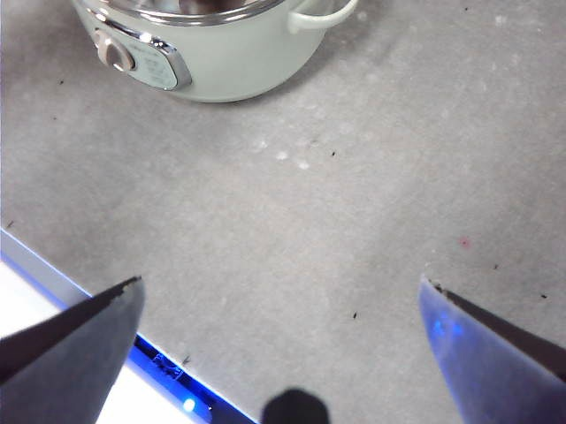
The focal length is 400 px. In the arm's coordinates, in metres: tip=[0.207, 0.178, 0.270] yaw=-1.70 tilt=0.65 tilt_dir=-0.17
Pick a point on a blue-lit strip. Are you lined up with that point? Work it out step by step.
Blue-lit strip: pixel (169, 372)
Where the gripper would land if lowered vertically: (277, 312)
Error right in the picture ≈ -0.020 m
Error up in the picture ≈ -0.019 m
Picture right, in the arm's axes = (cos(yaw), sin(yaw)) = (cos(-1.70), sin(-1.70)) = (-0.129, -0.992)
Picture up, in the arm's axes = (-sin(yaw), cos(yaw)) = (0.992, -0.129)
Move = error right × picture right + error up × picture up = -0.020 × (-0.129, -0.992) + (-0.019) × (0.992, -0.129) = (-0.016, 0.022) m
Target = tip + move = (0.207, 0.178) + (-0.016, 0.022) = (0.191, 0.200) m
Length of the move = √((-0.016)² + 0.022²) = 0.027 m
Lined up (within 0.02 m)? 0.027 ≥ 0.02, so no
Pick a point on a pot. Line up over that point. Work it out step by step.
Pot: pixel (231, 62)
Where the gripper would land if lowered vertically: (277, 312)
Error right in the picture ≈ -0.046 m
Error up in the picture ≈ 0.210 m
Picture right, in the arm's axes = (cos(yaw), sin(yaw)) = (cos(-1.70), sin(-1.70)) = (-0.129, -0.992)
Picture up, in the arm's axes = (-sin(yaw), cos(yaw)) = (0.992, -0.129)
Move = error right × picture right + error up × picture up = -0.046 × (-0.129, -0.992) + 0.210 × (0.992, -0.129) = (0.214, 0.019) m
Target = tip + move = (0.207, 0.178) + (0.214, 0.019) = (0.421, 0.197) m
Length of the move = √(0.214² + 0.019²) = 0.215 m
Lined up before the move (within 0.02 m)? 0.215 ≥ 0.02, so no
